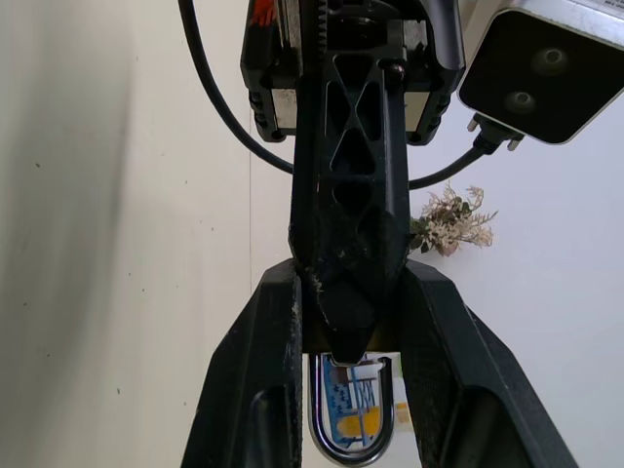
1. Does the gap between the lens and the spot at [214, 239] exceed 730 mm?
no
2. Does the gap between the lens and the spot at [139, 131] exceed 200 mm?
yes
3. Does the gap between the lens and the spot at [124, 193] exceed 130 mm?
yes
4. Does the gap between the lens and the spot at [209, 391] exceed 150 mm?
no
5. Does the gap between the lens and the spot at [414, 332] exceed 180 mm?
no
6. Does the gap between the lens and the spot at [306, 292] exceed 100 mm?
no
